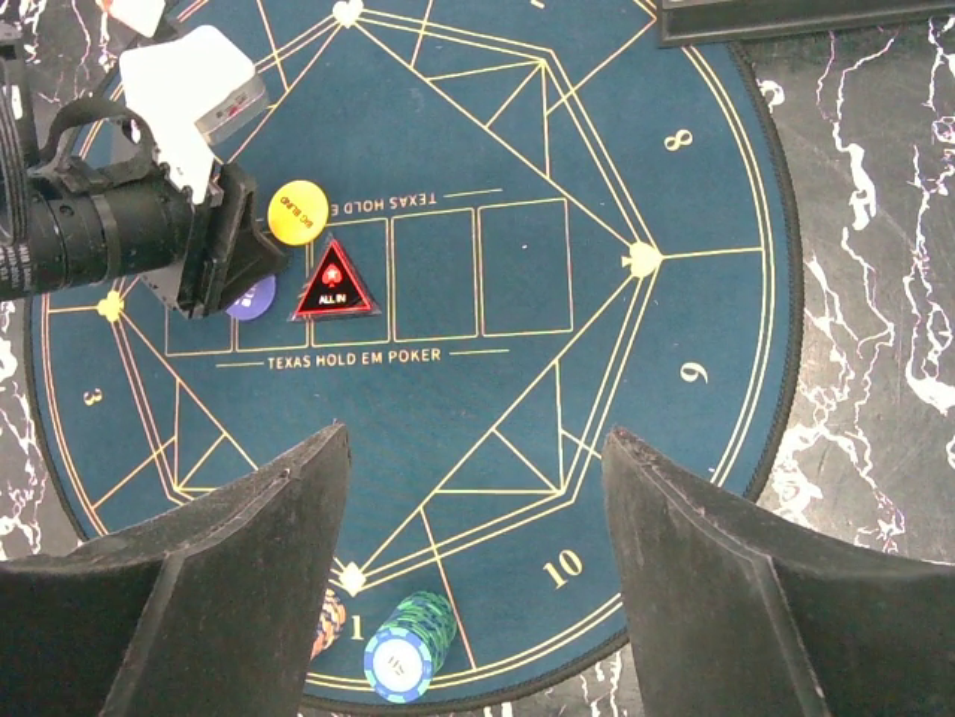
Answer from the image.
A stop to keep the pale yellow disc from being dragged toward the gripper should go on which side of the pale yellow disc, right or left, in the camera's view?
1) right
2) left
Answer: 1) right
Which side of the frame, right or left, is free of the pale yellow disc?
1) left
2) right
Answer: 2) right
